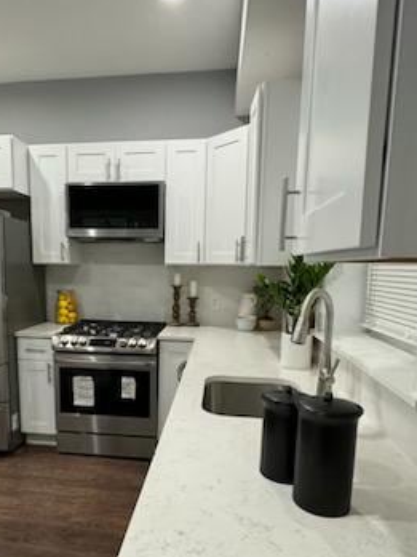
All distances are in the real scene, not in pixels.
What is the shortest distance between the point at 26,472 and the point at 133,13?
2.94 meters

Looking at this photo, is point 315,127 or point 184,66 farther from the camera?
point 184,66

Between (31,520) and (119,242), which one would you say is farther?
(119,242)

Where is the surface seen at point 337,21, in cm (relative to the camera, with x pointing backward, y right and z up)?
(-72, 19, 38)

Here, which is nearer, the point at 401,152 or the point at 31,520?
the point at 401,152

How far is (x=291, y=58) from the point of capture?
234 centimetres

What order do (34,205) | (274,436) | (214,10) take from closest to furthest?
1. (274,436)
2. (214,10)
3. (34,205)

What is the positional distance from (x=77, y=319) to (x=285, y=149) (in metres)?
2.10

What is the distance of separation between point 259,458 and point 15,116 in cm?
341

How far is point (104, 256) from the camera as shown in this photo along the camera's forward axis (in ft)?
11.3

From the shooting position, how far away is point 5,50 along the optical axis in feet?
9.53

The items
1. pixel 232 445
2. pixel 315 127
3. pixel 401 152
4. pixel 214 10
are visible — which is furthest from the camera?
pixel 214 10

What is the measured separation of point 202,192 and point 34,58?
4.95 ft

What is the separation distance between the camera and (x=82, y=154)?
312 cm

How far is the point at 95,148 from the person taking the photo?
312cm

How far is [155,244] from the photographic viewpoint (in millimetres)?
3452

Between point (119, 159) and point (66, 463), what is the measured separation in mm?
2223

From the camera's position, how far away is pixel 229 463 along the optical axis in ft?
3.55

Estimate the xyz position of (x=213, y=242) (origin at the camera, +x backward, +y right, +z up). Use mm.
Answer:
(-3096, 13, 234)

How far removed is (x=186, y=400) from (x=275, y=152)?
56.5 inches

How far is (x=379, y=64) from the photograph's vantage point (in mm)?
549

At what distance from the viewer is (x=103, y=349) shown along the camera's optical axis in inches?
112

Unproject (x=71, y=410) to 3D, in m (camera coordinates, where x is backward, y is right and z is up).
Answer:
(-2.90, -1.02, -0.98)
